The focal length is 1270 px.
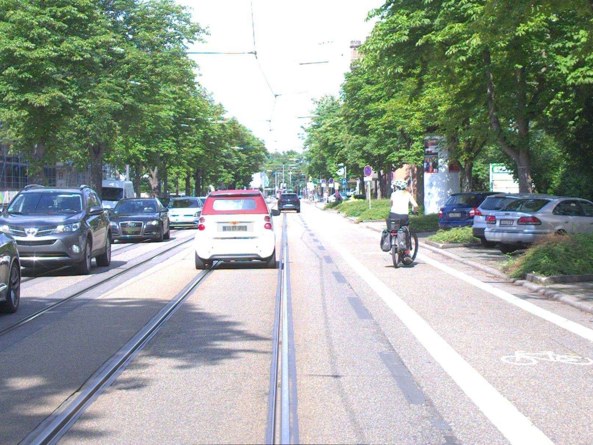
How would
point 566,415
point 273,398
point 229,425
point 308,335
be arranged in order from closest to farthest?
point 229,425 < point 566,415 < point 273,398 < point 308,335

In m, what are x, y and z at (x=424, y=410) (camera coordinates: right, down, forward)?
(0.90, 1.31, 8.93)

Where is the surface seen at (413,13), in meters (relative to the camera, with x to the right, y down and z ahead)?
(3.46, -6.16, 37.74)

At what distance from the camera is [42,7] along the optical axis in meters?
48.1

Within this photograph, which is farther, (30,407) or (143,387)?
(143,387)

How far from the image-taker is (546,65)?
123 ft

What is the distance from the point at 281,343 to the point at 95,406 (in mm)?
3942

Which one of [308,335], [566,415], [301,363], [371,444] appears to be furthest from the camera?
[308,335]

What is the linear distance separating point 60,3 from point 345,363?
40144mm

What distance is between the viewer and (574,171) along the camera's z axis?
51.0m

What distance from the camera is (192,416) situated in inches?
338

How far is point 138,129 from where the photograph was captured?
222ft

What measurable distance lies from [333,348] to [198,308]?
14.5ft

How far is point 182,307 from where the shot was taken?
16683mm

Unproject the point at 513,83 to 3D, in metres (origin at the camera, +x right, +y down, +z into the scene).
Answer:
(7.07, -4.50, 41.47)

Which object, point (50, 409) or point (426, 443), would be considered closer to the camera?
point (426, 443)

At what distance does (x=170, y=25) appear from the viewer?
6046 centimetres

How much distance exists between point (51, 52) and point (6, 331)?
33.5m

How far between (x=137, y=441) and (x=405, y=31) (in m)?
32.3

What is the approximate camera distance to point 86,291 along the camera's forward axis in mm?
19300

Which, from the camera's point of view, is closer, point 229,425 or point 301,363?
point 229,425

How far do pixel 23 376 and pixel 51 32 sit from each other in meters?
38.5

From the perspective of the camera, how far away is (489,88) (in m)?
42.4
